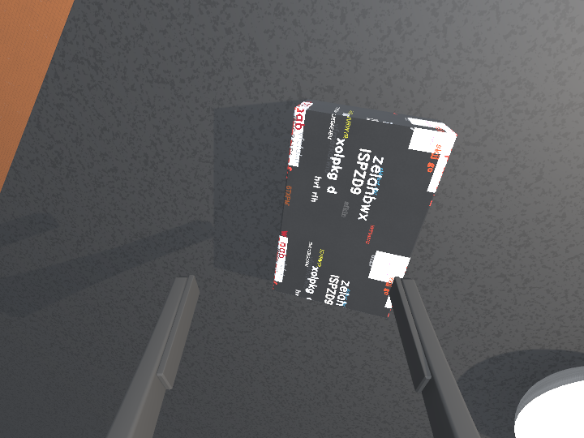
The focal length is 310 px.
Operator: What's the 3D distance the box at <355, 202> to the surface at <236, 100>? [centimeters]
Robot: Approximately 9.8 cm.
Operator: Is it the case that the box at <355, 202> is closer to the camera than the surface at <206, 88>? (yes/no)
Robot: Yes.
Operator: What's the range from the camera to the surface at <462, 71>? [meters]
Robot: Approximately 0.160 m.
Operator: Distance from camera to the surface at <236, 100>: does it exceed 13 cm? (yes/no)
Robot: Yes.
